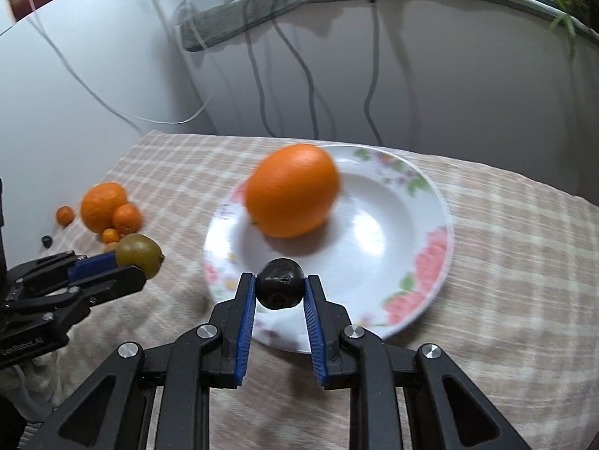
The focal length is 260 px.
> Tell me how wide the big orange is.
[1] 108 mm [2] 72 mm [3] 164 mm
[2] 72 mm
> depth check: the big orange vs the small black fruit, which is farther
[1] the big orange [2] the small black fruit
[1] the big orange
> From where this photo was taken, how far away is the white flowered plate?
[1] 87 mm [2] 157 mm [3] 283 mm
[2] 157 mm
